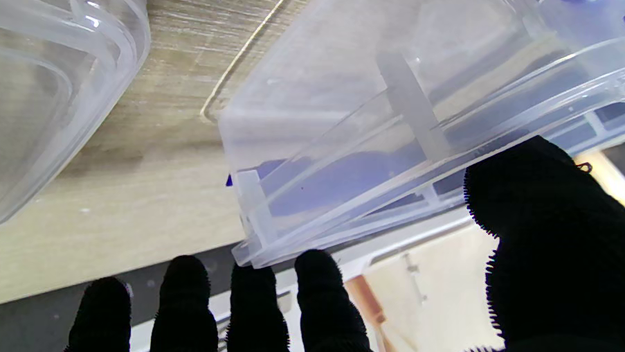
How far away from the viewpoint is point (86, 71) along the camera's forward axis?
9.9cm

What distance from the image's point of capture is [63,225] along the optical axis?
8.69 inches

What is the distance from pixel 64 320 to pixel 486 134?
1.484ft

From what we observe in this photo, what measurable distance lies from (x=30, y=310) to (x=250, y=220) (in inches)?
15.24

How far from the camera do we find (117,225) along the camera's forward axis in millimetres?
263

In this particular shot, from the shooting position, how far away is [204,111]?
0.159m

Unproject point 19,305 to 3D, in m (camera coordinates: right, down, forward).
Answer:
(-0.300, 0.133, 0.359)

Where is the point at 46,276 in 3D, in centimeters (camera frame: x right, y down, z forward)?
(-23.7, 8.9, 31.5)

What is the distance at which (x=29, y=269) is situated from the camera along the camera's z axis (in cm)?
28.3

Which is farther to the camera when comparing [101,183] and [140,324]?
[140,324]

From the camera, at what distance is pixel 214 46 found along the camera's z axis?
0.400ft

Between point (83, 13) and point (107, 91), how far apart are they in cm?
3.2

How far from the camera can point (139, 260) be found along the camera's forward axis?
1.321 feet

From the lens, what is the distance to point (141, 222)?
0.279 meters

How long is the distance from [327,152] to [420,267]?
0.758 metres

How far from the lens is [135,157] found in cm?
17.5

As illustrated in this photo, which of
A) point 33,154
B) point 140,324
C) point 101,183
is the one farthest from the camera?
point 140,324

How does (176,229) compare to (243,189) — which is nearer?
(243,189)

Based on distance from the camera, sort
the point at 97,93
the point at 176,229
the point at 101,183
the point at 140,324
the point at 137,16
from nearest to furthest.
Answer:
the point at 137,16 < the point at 97,93 < the point at 101,183 < the point at 176,229 < the point at 140,324

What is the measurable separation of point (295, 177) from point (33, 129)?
3.77 inches

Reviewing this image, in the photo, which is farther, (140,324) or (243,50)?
(140,324)

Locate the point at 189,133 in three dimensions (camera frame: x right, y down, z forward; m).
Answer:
(-0.059, -0.020, 0.174)

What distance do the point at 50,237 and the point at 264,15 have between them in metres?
0.212
